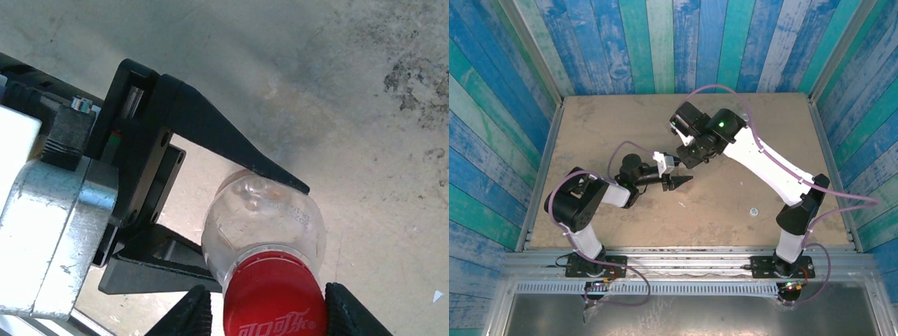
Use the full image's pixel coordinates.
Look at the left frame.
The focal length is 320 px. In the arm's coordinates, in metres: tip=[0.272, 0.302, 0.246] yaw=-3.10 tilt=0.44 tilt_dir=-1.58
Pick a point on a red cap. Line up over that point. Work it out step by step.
Red cap: at (273, 321)
Going straight down, the gripper lands at: (267, 300)
Gap right in the picture ~ 0.002 m
Gap up in the picture ~ -0.005 m
Picture right, in the arm's axes = (cos(yaw), sin(yaw)) = (cos(-3.10), sin(-3.10)) = (-0.999, -0.042)
Picture up, in the arm's axes = (-sin(yaw), cos(yaw)) = (0.042, -0.999)
Move = gap right * picture right + gap up * picture up = 0.002 * (-0.999, -0.042) + (-0.005) * (0.042, -0.999) = (-0.002, 0.005) m
Target = tip + move = (0.272, 0.302) + (-0.002, 0.005) = (0.270, 0.307) m
Length of the move = sqrt((-0.002)**2 + 0.005**2) = 0.005 m
Lined up to begin with (within 0.02 m)? 0.005 < 0.02, so yes
